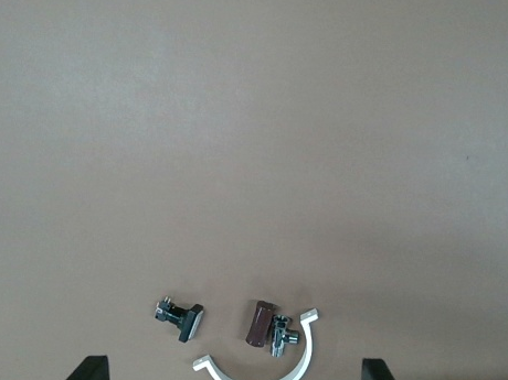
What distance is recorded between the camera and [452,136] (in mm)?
592

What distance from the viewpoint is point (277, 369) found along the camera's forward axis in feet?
2.056

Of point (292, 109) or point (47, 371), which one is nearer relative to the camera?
point (292, 109)

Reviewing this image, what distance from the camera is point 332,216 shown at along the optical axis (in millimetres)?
606

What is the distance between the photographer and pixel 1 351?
0.636 meters

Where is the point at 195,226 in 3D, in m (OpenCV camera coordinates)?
(-0.083, 0.053, 0.613)

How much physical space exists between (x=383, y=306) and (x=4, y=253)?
56.2cm

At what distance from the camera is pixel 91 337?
63.1cm

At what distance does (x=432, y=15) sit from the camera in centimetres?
58.1

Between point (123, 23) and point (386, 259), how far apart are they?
1.609ft

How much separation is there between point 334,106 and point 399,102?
0.089m

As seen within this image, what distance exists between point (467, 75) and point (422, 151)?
11.7cm

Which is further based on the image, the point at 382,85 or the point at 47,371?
the point at 47,371

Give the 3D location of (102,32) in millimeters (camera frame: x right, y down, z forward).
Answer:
(-205, -212, 595)

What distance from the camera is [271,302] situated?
0.618 m

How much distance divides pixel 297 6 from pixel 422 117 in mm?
226

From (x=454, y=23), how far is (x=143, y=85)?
428 millimetres

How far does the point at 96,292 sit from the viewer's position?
0.625 metres

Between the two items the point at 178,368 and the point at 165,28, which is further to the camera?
the point at 178,368

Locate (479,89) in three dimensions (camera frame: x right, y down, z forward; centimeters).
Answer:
(30.9, -13.7, 58.6)

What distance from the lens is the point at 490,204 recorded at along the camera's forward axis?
59.9 centimetres
